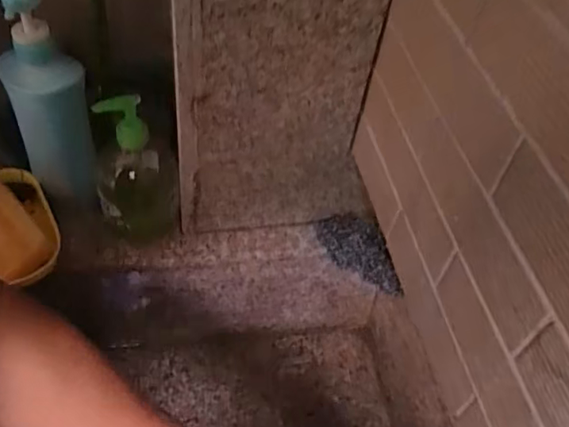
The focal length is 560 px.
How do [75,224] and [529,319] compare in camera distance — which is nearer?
[529,319]

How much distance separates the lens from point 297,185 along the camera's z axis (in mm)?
626

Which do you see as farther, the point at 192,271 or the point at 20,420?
the point at 192,271

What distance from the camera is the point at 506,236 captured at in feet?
1.089

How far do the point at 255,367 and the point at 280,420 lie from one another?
7.7cm

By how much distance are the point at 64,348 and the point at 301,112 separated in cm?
31.1

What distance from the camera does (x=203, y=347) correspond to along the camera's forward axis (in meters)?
0.799

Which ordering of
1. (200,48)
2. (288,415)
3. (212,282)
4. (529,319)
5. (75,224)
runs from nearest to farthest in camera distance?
1. (529,319)
2. (200,48)
3. (75,224)
4. (212,282)
5. (288,415)

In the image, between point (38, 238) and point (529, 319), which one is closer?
point (529, 319)

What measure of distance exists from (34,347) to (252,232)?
1.140 feet

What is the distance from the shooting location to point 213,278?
0.679 meters

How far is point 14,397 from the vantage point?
0.322 metres

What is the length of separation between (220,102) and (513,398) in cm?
32.8

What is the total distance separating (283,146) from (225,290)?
0.221 metres

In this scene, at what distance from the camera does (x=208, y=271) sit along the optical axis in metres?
0.661

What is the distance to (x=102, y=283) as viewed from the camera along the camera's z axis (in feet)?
2.121

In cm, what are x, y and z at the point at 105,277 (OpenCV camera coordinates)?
(-20.5, 7.3, 63.1)

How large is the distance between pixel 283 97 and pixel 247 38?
6.5 centimetres

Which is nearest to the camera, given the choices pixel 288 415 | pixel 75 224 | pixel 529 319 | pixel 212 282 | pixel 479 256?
pixel 529 319

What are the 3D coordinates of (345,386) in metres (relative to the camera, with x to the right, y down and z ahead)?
(0.079, 0.233, 0.792)

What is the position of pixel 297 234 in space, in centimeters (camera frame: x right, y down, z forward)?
(1.3, 2.4, 65.3)

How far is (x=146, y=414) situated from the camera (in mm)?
370

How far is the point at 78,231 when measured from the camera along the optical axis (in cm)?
61.2
